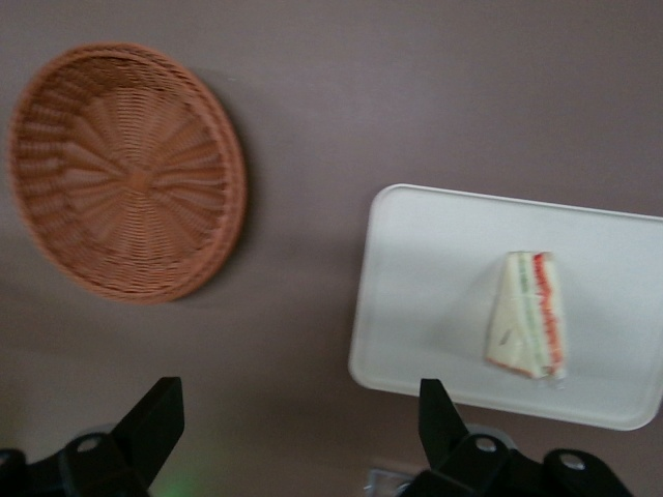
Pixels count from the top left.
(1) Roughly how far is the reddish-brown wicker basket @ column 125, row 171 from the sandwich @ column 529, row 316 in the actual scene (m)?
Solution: 0.499 meters
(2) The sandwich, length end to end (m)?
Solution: 0.138 meters
